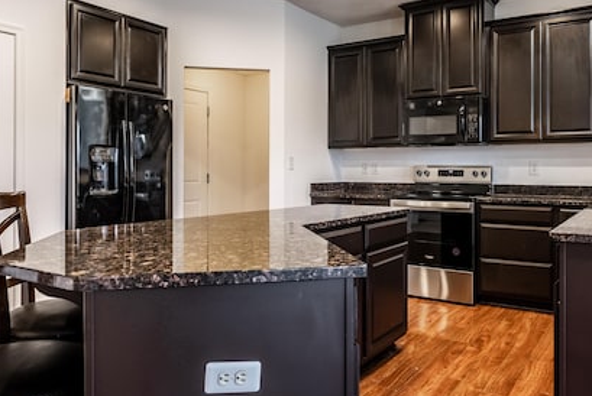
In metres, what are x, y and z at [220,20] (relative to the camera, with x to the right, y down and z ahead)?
(-0.68, -1.61, 4.41)

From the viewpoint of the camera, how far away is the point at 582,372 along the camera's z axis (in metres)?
1.72

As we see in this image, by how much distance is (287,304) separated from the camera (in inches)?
45.3

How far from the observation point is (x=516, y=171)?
4.41 meters

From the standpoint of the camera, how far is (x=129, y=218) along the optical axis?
12.3 ft

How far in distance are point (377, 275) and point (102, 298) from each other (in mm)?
1813

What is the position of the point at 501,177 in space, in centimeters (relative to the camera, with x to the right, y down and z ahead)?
(190, -20, 448)

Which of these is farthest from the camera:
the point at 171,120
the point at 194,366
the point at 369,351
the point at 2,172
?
the point at 171,120

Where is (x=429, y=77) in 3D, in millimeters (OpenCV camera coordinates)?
(1205, -1094, 4359)

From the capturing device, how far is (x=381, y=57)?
4768mm

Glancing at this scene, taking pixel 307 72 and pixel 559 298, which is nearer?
pixel 559 298

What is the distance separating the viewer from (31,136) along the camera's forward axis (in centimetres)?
339

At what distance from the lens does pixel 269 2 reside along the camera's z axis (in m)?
4.47

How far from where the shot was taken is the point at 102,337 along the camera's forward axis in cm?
113

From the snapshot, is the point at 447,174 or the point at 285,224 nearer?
the point at 285,224

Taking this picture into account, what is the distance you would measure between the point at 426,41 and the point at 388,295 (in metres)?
2.59

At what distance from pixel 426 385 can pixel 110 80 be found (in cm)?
301

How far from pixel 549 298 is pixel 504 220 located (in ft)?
2.17

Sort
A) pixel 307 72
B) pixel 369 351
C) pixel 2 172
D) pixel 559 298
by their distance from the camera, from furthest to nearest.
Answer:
1. pixel 307 72
2. pixel 2 172
3. pixel 369 351
4. pixel 559 298

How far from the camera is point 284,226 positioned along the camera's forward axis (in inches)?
80.8

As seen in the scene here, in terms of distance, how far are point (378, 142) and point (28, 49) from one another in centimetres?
305

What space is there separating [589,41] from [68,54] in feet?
12.7
